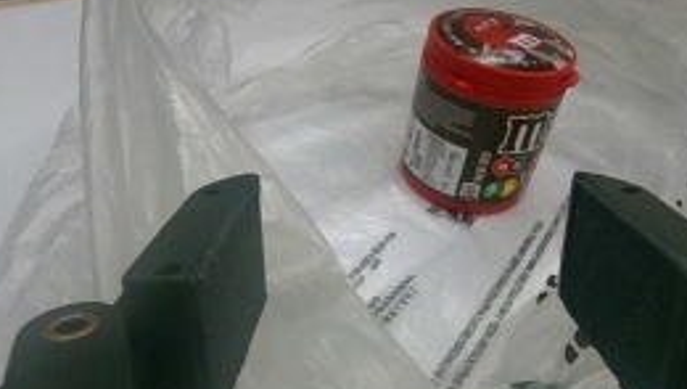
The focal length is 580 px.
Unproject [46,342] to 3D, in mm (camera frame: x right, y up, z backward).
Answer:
(-35, -18, -69)

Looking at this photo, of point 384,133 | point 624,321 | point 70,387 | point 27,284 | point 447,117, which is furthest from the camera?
point 384,133

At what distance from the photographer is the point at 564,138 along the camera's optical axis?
319 mm

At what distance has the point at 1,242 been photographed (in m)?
0.23

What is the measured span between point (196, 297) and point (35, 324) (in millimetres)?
20

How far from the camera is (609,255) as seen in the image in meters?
0.09

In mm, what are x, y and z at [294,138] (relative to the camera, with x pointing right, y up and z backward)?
(-24, 28, -299)

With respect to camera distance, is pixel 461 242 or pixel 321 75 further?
pixel 321 75

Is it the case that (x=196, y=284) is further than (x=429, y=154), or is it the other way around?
(x=429, y=154)

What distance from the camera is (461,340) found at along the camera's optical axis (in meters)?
0.21

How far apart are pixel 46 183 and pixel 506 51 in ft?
0.65

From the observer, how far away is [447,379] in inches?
7.65

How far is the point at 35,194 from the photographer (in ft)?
0.81

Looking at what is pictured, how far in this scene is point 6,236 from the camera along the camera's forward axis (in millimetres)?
229

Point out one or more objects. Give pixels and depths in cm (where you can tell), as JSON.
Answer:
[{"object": "bag", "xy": [217, 75]}, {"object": "can", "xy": [484, 109], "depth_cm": 23.1}]

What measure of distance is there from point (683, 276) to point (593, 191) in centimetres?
2.7

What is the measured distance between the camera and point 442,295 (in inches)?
8.90
